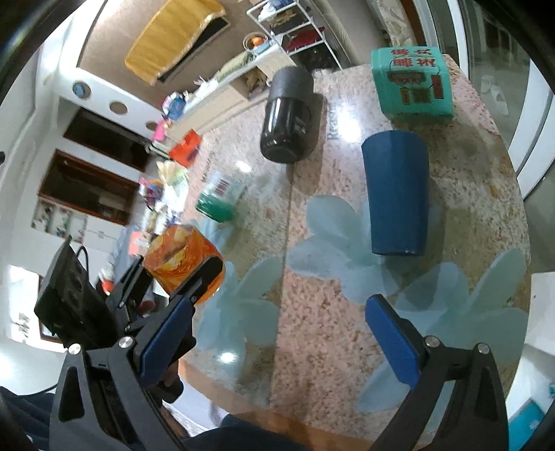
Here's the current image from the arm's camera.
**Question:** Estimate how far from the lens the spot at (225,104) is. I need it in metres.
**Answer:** ~1.744 m

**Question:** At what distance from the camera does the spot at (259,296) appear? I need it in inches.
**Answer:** ~12.0 in

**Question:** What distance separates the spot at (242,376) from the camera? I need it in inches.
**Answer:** ~11.3 in

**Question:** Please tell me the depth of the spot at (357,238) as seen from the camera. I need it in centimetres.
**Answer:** ~24.3 cm

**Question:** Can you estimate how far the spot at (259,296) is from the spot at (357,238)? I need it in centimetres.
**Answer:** ~16.1 cm

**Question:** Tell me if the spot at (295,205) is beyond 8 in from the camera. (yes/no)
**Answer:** yes

